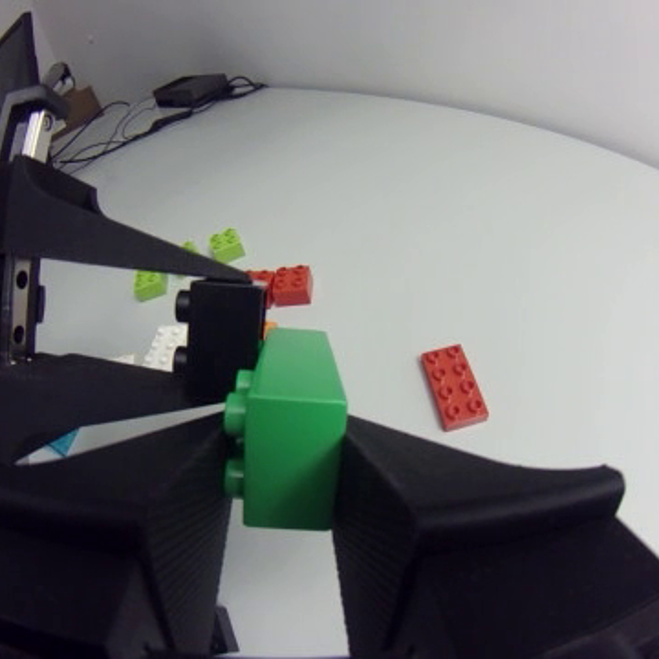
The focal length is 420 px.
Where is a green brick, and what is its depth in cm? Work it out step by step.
Pixel: (288, 431)
Edges: (224, 429), (345, 429)
Apparent span = 345 - 224 = 121 px
True span ≈ 2.4 cm
Depth = focal length * true span / apparent span = 420 * 2.4 / 121 = 8.3 cm
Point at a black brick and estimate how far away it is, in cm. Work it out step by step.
Pixel: (220, 339)
Edges: (187, 341), (260, 345)
Apparent span = sqrt((260 - 187)^2 + (345 - 341)^2) = 73 px
True span ≈ 1.9 cm
Depth = focal length * true span / apparent span = 420 * 1.9 / 73 = 10.9 cm
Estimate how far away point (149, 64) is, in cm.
127.1
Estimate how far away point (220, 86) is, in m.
0.950
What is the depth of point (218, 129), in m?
0.785
